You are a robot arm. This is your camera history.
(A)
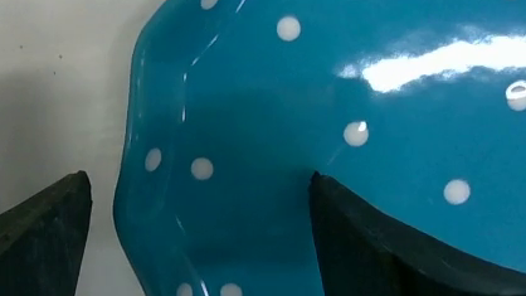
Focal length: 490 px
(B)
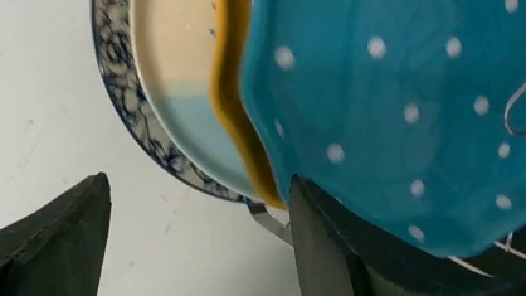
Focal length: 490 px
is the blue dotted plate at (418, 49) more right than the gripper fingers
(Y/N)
Y
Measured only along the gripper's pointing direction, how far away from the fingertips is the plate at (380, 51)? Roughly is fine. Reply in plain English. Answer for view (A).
0.02 metres from the fingertips.
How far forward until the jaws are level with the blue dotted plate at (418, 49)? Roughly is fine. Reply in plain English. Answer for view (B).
0.07 metres forward.
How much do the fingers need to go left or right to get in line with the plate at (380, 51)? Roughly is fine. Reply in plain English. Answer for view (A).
Roughly 0.05 metres to the right for the plate at (380, 51).
